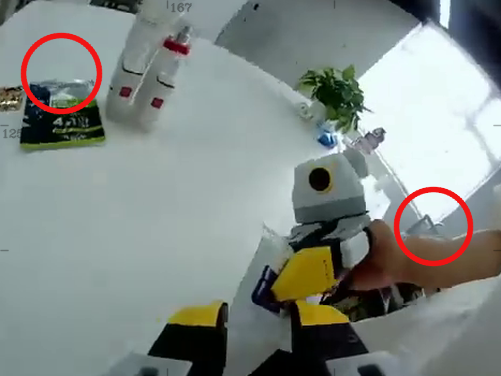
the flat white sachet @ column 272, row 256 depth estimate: 13 cm
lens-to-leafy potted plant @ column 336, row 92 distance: 96 cm
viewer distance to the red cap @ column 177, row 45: 25 cm
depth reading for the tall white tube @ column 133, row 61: 22 cm
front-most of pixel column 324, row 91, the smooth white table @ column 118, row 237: the smooth white table @ column 118, row 237
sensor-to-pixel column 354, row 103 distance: 99 cm
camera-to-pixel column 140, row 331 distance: 14 cm
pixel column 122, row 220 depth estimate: 20 cm
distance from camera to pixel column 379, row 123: 211 cm
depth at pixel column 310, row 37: 234 cm
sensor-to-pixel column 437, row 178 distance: 179 cm
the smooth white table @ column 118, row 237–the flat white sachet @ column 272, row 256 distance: 15 cm
